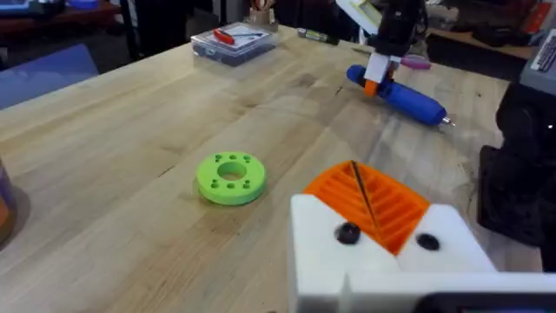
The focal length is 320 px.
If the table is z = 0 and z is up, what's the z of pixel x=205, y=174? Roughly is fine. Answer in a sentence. It's 2 centimeters up.
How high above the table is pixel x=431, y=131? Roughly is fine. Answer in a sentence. Its height is 0 centimeters.
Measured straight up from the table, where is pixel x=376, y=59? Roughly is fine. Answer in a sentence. Its height is 10 centimeters.
